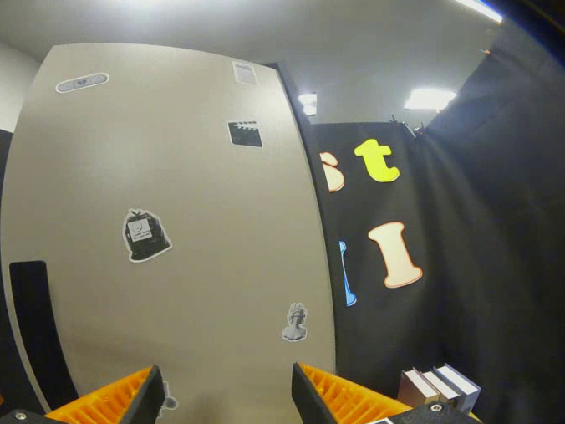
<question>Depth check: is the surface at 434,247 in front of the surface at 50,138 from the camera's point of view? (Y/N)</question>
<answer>N</answer>
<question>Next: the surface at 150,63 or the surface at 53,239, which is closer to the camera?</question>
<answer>surface at 53,239</answer>
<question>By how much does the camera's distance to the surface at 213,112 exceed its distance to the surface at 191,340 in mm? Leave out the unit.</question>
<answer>94</answer>
